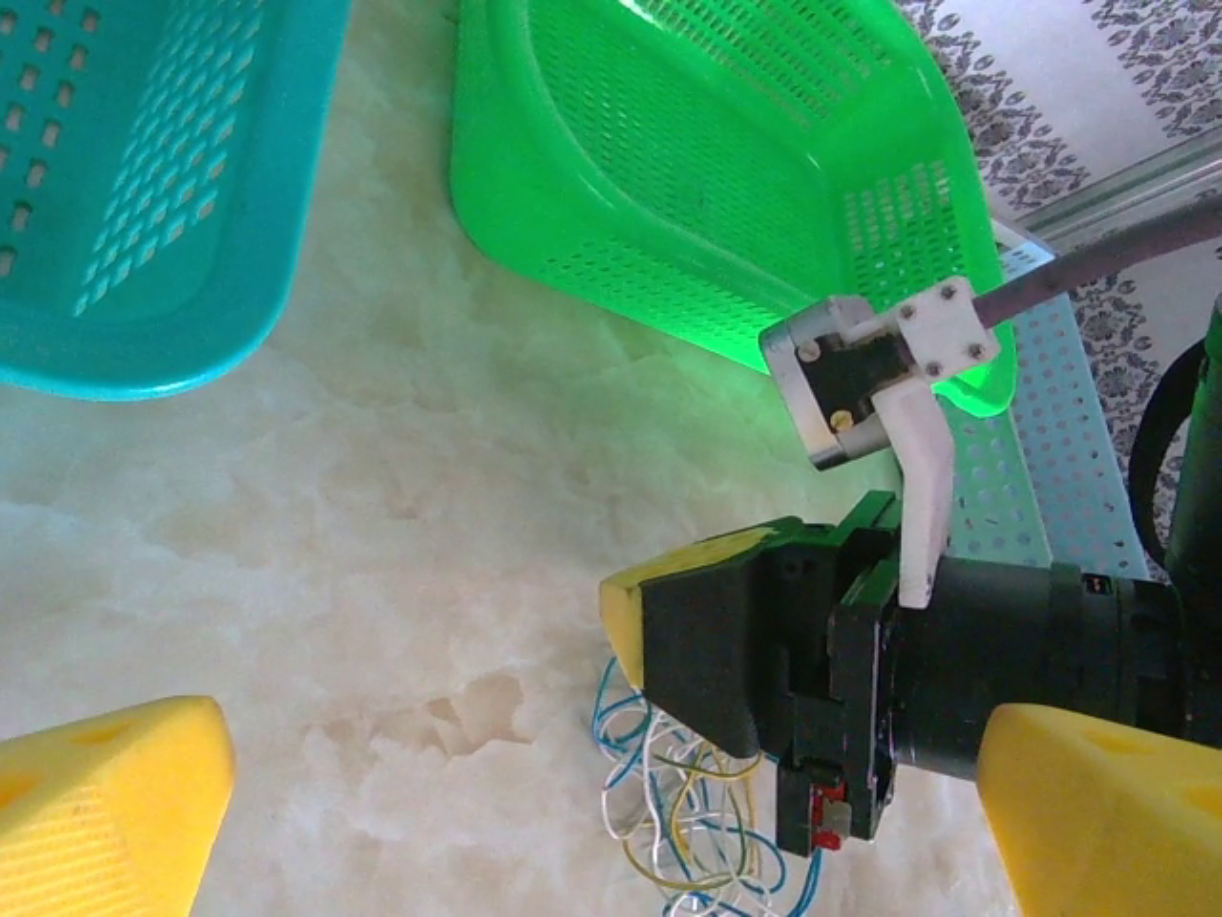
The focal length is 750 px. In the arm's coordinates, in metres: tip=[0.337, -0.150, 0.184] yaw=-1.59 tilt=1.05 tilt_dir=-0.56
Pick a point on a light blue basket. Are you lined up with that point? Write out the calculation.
Light blue basket: pixel (163, 119)
Going straight down, the gripper lands at: (199, 750)
Error right in the image ≈ -0.055 m
Error up in the image ≈ 0.161 m
Image right, in the arm's axes = (cos(yaw), sin(yaw)) = (cos(-1.59), sin(-1.59)) = (-0.019, -1.000)
Image up, in the arm's axes = (-sin(yaw), cos(yaw)) = (1.000, -0.019)
Move = error right × image right + error up × image up = -0.055 × (-0.019, -1.000) + 0.161 × (1.000, -0.019) = (0.162, 0.052) m
Goal = tip + move = (0.337, -0.150) + (0.162, 0.052) = (0.499, -0.098) m
Length of the move = √(0.162² + 0.052²) = 0.170 m
Lined up (within 0.02 m)? 0.170 ≥ 0.02, so no
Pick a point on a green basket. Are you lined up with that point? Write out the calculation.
Green basket: pixel (701, 167)
Going straight down, the gripper lands at: (199, 750)
Error right in the image ≈ 0.210 m
Error up in the image ≈ 0.332 m
Image right, in the arm's axes = (cos(yaw), sin(yaw)) = (cos(-1.59), sin(-1.59)) = (-0.019, -1.000)
Image up, in the arm's axes = (-sin(yaw), cos(yaw)) = (1.000, -0.019)
Move = error right × image right + error up × image up = 0.210 × (-0.019, -1.000) + 0.332 × (1.000, -0.019) = (0.328, -0.216) m
Goal = tip + move = (0.337, -0.150) + (0.328, -0.216) = (0.665, -0.366) m
Length of the move = √(0.328² + (-0.216)²) = 0.393 m
Lined up (within 0.02 m)? 0.393 ≥ 0.02, so no
